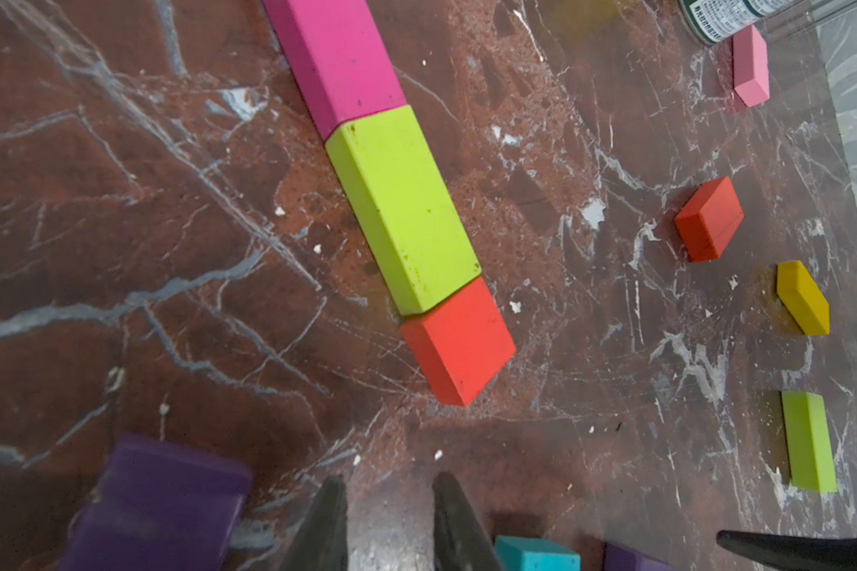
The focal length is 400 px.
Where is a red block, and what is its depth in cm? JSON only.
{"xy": [459, 339], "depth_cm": 12.8}
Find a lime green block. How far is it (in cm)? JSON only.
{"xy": [376, 148], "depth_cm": 12.4}
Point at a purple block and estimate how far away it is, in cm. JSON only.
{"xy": [137, 570], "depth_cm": 7.8}
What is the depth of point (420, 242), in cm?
12.6
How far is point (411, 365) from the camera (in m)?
0.14
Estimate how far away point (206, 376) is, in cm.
10.4
